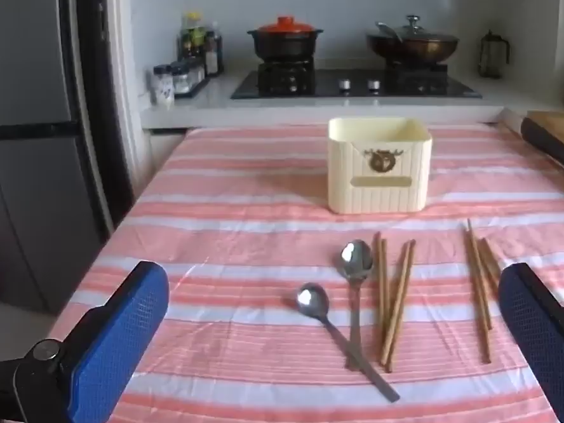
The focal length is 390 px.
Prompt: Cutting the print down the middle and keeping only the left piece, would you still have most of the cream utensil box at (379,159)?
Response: no

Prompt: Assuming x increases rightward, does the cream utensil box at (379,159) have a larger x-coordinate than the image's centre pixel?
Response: yes

